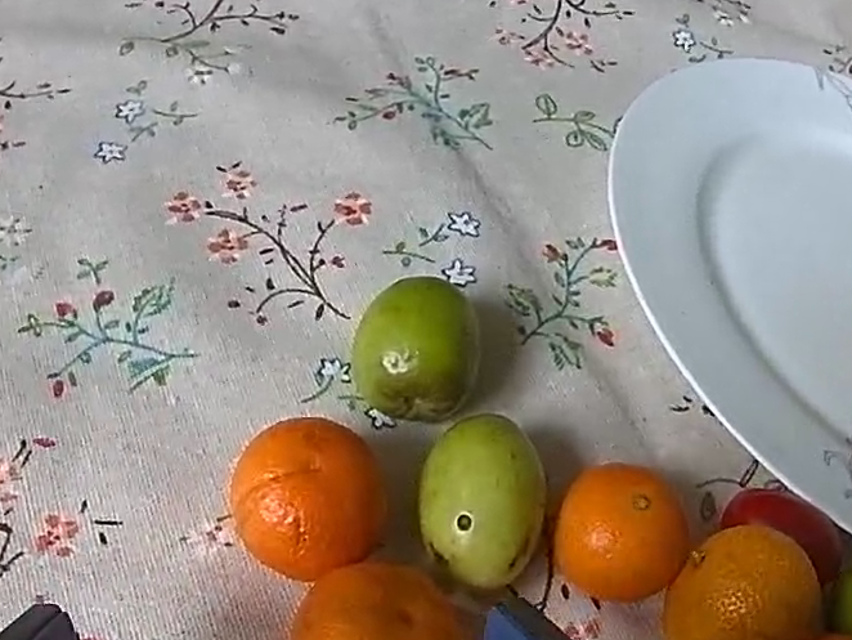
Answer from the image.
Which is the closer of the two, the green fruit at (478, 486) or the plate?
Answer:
green fruit
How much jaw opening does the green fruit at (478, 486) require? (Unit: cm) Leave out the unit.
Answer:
2.6
